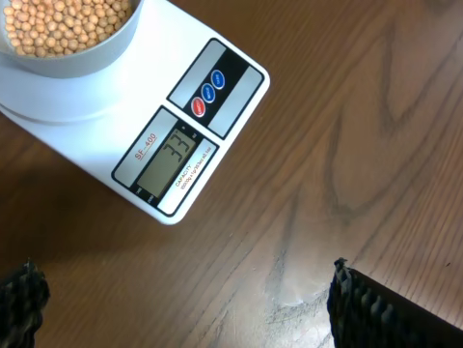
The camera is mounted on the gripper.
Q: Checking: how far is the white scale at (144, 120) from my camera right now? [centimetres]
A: I'd estimate 23.8 centimetres.
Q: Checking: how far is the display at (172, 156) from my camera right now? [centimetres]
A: I'd estimate 23.9 centimetres.
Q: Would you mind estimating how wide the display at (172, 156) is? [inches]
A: Around 0.8 inches, I'd say.
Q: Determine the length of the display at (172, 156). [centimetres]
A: Roughly 5.2 centimetres.
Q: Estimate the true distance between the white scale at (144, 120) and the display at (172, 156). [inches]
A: Close to 1.4 inches.
